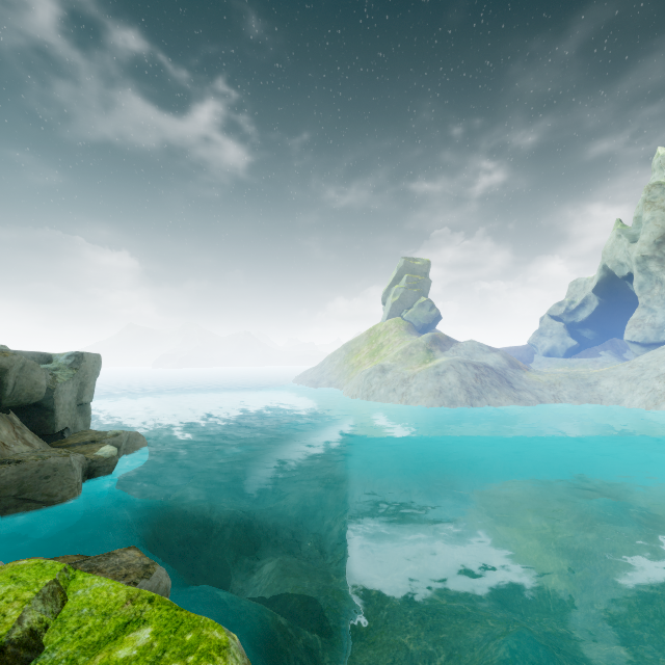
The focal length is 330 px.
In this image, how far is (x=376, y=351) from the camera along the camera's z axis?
184 ft

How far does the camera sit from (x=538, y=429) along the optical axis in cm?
2722

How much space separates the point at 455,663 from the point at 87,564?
12557 mm

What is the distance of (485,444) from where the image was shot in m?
26.3

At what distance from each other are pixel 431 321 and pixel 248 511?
151 ft

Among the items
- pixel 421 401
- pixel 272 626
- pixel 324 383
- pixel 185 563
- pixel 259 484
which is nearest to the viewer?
pixel 272 626

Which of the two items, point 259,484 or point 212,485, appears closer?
point 212,485

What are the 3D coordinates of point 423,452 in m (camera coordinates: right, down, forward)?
(7.37, 9.73, 26.95)

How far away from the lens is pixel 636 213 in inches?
1865

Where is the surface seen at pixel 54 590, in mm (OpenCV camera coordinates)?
(-2211, 2054, 2645)

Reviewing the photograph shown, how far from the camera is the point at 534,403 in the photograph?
3266 cm

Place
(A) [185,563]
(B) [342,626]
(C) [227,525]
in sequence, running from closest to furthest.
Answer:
(B) [342,626] < (A) [185,563] < (C) [227,525]

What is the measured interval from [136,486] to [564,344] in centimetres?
6460

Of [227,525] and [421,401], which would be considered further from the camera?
[421,401]

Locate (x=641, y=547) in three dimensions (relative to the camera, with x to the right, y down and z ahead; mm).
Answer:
(15471, 10738, 16641)

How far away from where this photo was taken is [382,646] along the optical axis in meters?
13.0

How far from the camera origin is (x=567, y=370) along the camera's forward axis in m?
52.1

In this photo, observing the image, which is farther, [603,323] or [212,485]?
[603,323]

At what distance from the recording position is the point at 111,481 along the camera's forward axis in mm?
16531

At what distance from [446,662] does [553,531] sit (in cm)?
1178

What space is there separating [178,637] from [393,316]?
64160mm

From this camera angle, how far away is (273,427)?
45688 mm

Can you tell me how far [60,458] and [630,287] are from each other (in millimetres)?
69293
